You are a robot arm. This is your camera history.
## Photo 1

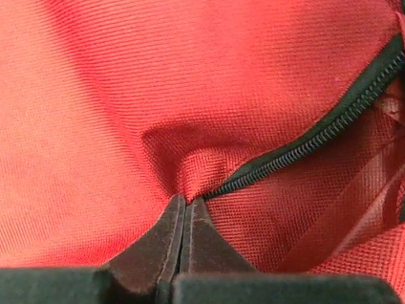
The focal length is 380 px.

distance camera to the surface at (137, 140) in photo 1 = 13.4 centimeters
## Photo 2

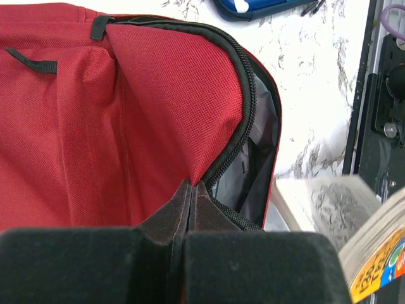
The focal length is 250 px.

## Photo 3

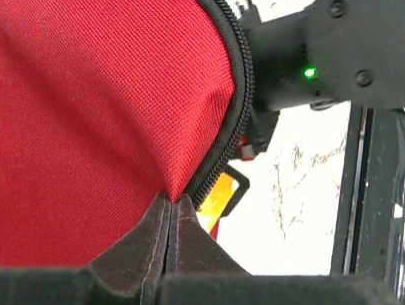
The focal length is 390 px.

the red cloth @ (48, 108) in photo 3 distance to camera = 19.3 centimeters
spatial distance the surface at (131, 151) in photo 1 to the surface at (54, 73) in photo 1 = 4.1 centimeters
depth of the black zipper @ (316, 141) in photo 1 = 11.8 centimeters
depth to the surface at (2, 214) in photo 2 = 21.0 centimeters
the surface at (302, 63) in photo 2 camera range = 41.5 centimeters
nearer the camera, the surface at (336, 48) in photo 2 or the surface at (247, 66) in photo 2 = the surface at (247, 66) in photo 2
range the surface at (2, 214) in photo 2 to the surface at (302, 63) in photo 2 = 44.6 centimeters
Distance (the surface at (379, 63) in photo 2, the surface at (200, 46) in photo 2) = 47.6 centimeters
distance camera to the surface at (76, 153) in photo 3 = 18.5 centimeters
